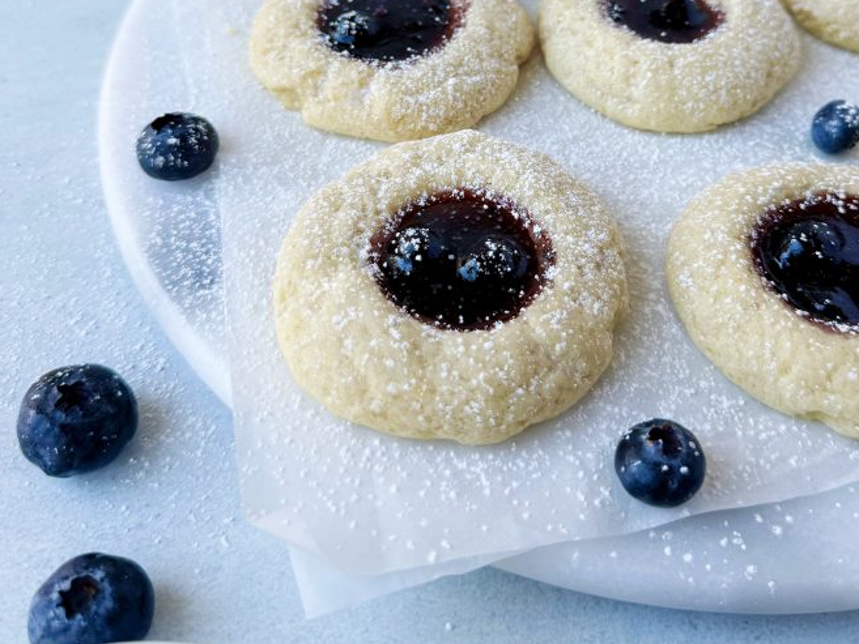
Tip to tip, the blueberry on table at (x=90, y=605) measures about 1.8 cm.
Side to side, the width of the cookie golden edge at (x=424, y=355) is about 5.4 cm.
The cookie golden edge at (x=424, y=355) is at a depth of 24.8 cm.
